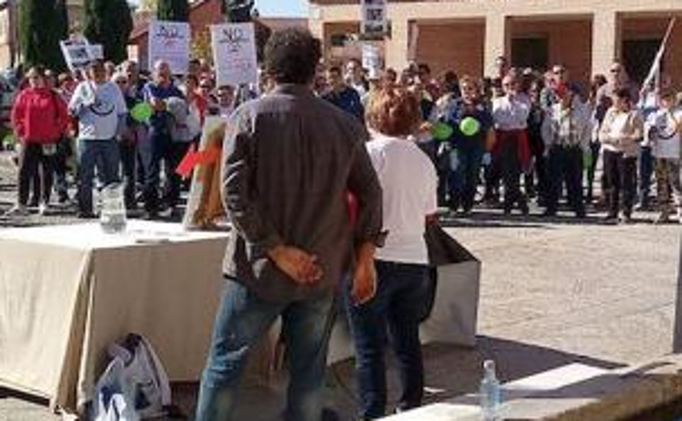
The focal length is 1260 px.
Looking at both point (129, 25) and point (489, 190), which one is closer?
point (489, 190)

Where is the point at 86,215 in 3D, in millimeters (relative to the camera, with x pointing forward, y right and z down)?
(14451, -2936, 51)

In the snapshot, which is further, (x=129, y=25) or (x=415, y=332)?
(x=129, y=25)

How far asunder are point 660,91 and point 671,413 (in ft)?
38.1

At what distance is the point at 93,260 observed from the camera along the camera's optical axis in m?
5.75

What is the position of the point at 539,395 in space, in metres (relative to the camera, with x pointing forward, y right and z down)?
(5.03, 0.79, 0.74)

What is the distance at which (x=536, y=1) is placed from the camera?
36.7 metres

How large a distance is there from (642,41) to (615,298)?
28.1 meters

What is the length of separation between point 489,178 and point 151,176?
481cm

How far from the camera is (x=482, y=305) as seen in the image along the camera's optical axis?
9.39 metres

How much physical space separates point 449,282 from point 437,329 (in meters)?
0.33

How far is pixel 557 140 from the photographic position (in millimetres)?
15870

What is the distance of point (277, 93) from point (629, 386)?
186cm

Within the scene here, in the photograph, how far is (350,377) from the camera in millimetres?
7033

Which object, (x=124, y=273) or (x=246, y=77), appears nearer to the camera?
(x=124, y=273)

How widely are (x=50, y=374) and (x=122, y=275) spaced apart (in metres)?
0.62

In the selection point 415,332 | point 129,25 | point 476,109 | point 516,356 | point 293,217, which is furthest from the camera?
point 129,25

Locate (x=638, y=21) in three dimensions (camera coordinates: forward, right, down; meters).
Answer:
(36.33, 8.42, -5.35)

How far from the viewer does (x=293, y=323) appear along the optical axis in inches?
196

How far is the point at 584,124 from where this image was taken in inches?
618

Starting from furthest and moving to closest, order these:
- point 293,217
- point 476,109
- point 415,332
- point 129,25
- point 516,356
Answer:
point 129,25
point 476,109
point 516,356
point 415,332
point 293,217

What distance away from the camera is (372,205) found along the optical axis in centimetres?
502

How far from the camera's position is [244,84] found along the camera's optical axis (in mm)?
17032
